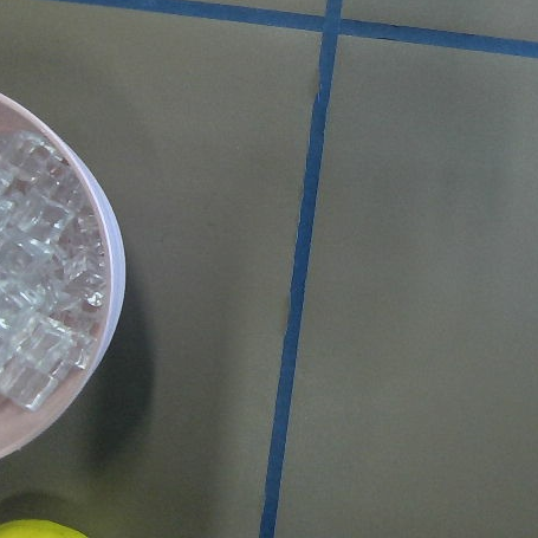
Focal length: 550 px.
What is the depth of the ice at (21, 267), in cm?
31.6
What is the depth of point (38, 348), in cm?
31.7
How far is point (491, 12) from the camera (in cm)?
35.7
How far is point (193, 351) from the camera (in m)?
0.368
